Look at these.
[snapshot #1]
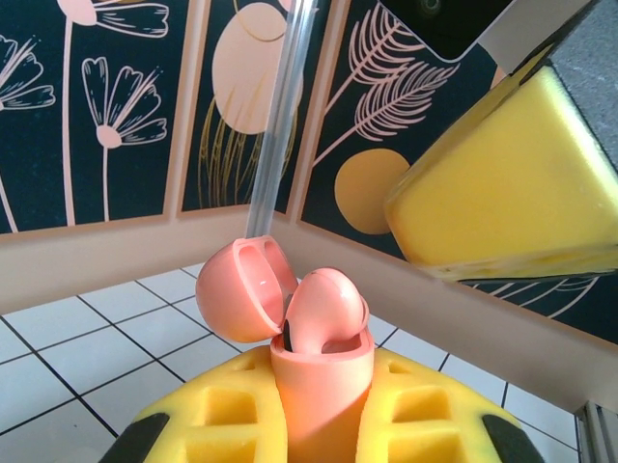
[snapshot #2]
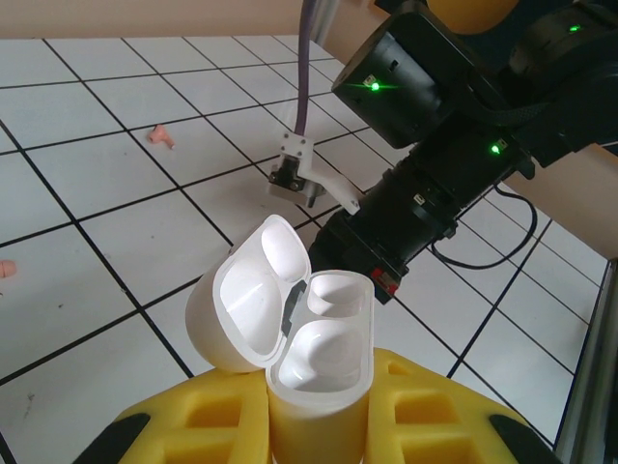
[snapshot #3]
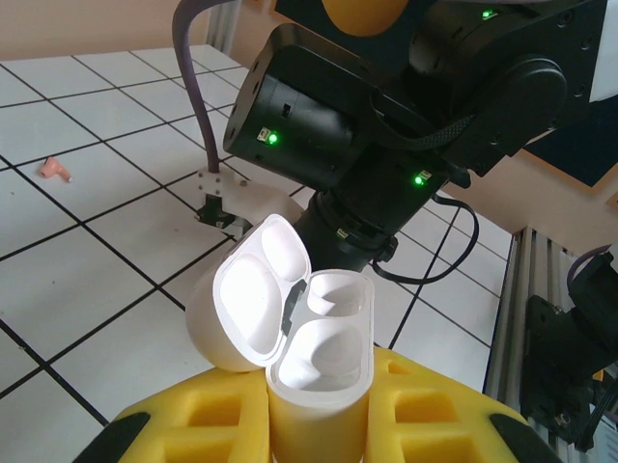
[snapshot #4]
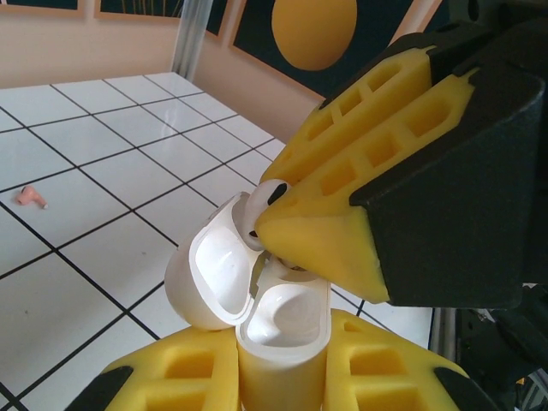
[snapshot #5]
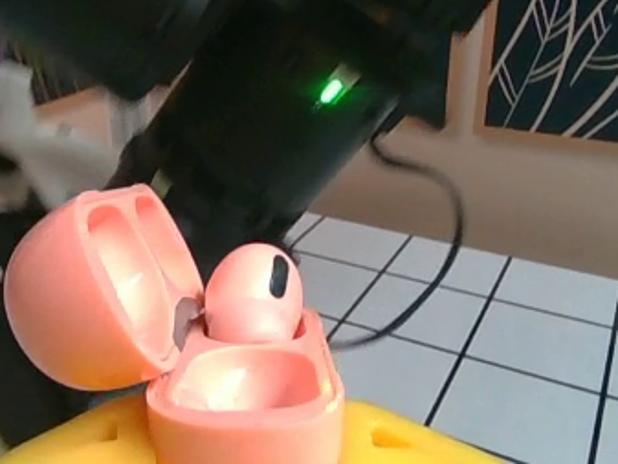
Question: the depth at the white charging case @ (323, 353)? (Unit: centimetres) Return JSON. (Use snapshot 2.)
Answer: {"answer_cm": 8.3}

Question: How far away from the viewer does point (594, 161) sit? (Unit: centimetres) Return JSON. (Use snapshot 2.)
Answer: {"answer_cm": 60.8}

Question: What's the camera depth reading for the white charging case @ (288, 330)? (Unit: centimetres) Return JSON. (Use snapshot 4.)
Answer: {"answer_cm": 7.9}

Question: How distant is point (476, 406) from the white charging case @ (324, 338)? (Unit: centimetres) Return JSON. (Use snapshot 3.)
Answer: {"answer_cm": 3.3}

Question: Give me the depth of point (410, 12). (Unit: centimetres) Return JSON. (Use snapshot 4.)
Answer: {"answer_cm": 59.1}

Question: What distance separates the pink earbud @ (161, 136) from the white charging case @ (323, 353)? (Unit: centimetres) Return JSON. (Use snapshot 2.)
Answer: {"answer_cm": 39.2}

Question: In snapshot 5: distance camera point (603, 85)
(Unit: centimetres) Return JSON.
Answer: {"answer_cm": 72.3}

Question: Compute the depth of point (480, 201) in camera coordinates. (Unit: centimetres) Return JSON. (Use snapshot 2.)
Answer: {"answer_cm": 57.2}

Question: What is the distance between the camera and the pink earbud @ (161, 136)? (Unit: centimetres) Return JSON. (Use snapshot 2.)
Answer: {"answer_cm": 41.5}

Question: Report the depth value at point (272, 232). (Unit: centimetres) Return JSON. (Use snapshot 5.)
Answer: {"answer_cm": 22.1}

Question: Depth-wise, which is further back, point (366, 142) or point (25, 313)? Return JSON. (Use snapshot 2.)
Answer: {"answer": "point (366, 142)"}

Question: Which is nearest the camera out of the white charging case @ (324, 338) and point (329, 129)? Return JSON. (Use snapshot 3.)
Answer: {"answer": "white charging case @ (324, 338)"}

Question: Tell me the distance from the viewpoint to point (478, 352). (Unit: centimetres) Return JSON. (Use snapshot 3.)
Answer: {"answer_cm": 41.5}

